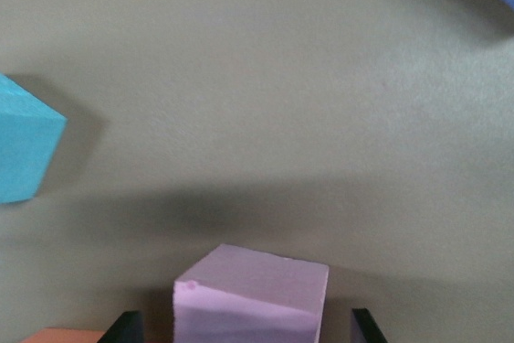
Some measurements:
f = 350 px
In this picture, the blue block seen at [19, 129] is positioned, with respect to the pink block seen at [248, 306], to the left.
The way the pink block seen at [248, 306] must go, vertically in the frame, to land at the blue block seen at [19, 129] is up.
